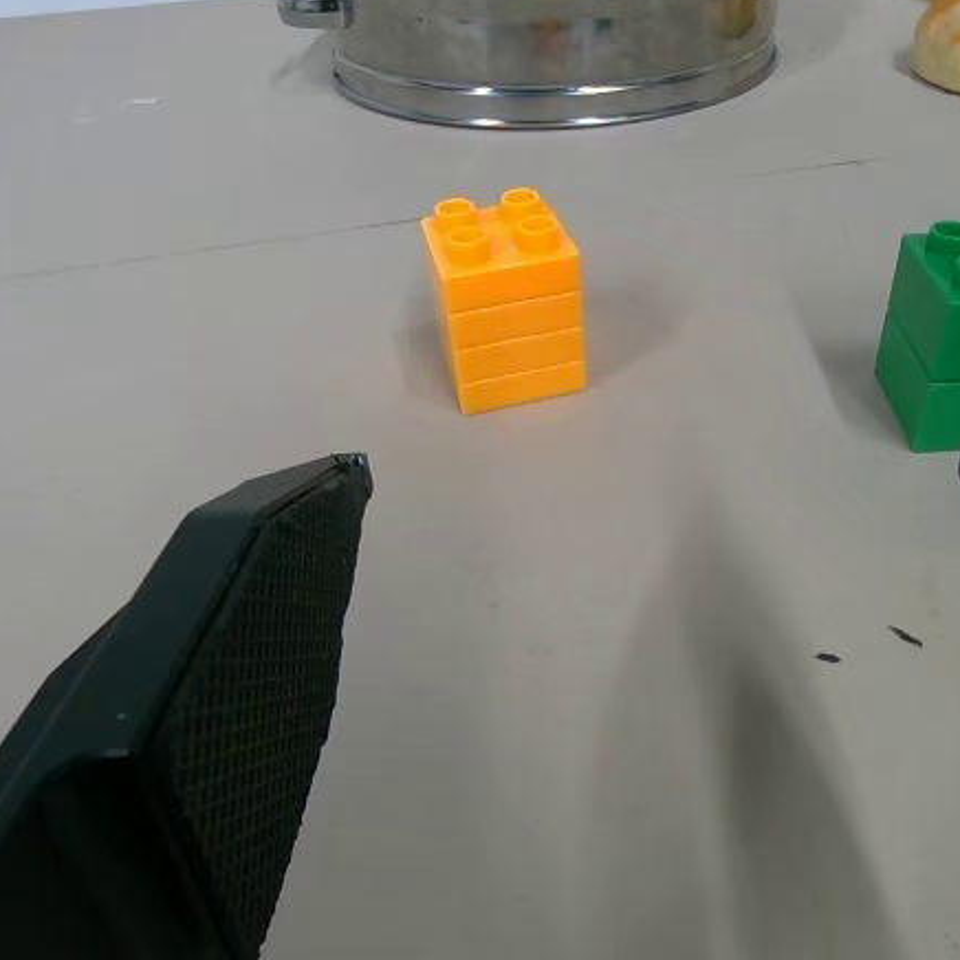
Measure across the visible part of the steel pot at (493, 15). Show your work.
True size ≈ 21.7 cm
Edges: (280, 15), (776, 15)
Apparent size = 776 - 280 = 496 px
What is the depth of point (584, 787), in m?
0.134
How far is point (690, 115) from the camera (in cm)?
37.3
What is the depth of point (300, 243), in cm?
28.6
